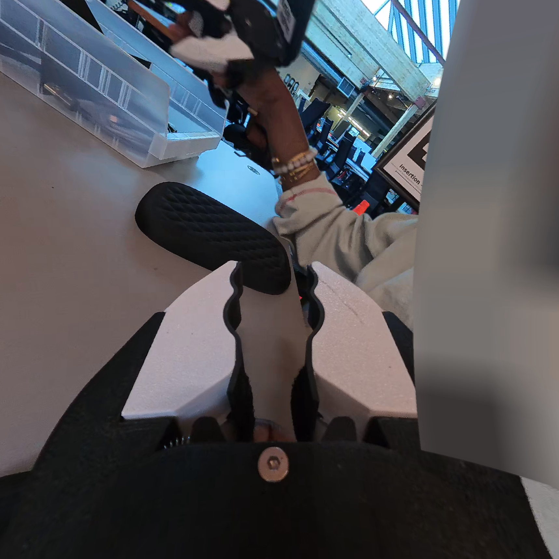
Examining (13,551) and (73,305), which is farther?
(73,305)

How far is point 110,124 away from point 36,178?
0.438 feet

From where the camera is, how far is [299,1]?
28.7cm

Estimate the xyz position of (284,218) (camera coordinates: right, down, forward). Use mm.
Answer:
(9, -104, 444)

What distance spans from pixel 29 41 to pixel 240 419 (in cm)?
43.1

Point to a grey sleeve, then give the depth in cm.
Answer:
[335, 242], 41.6 cm

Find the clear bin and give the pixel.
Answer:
(115, 90)

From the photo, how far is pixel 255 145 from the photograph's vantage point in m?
2.201

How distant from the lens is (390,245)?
0.360 m

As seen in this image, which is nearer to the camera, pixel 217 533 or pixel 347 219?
pixel 217 533

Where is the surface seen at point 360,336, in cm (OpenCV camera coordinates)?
(2.6, 1.8, 8.2)

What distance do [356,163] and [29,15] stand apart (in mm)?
4407

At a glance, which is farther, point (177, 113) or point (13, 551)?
point (177, 113)

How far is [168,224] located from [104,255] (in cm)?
6.4

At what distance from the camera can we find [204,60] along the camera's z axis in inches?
10.95

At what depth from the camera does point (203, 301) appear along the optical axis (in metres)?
0.097

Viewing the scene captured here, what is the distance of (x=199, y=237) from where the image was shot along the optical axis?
26.0 centimetres

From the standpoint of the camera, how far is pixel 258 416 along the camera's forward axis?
0.598ft

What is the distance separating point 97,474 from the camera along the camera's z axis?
51mm

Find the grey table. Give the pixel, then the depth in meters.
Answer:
(48, 276), 0.166 meters
